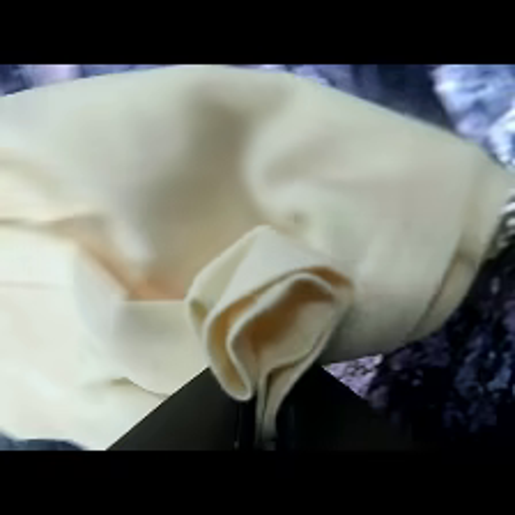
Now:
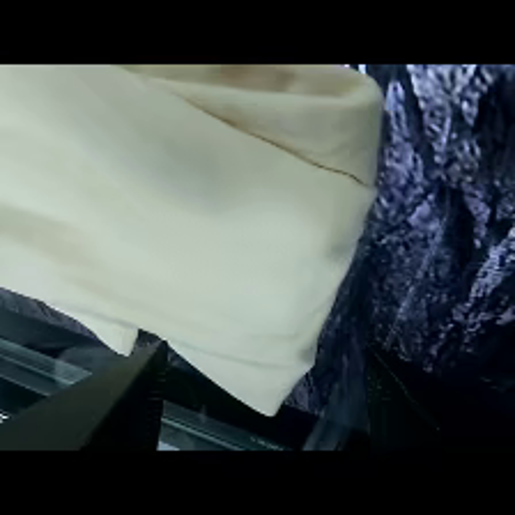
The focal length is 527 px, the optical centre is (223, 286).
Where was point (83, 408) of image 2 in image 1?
on the gripper
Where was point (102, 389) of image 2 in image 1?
on the gripper
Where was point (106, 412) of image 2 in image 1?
on the gripper
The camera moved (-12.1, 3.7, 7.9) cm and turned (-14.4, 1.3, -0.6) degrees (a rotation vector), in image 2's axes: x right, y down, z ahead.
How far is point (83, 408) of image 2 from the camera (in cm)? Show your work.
Same point in image 1: it moves with the camera, so can't triangulate
Estimated depth ≈ 12.5 cm
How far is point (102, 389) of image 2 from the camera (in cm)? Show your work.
Same point in image 1: it moves with the camera, so can't triangulate
Estimated depth ≈ 13.5 cm
